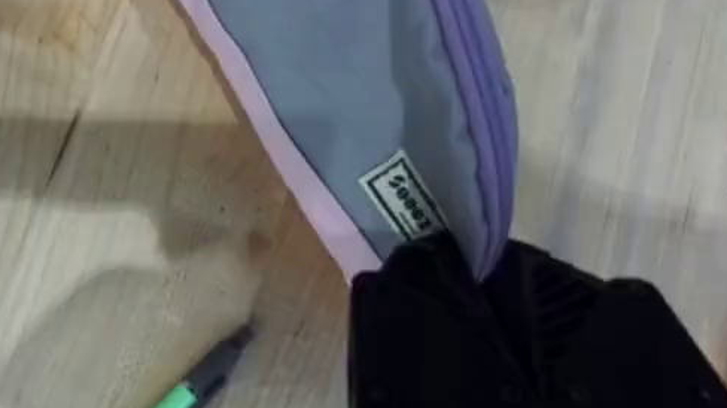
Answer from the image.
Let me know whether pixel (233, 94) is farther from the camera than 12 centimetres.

yes

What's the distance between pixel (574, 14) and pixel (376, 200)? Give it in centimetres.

20.2

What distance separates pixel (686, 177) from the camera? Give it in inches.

13.7

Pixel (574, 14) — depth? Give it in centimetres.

31.7

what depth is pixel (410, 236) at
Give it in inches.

7.4

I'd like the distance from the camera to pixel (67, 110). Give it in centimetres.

20.6

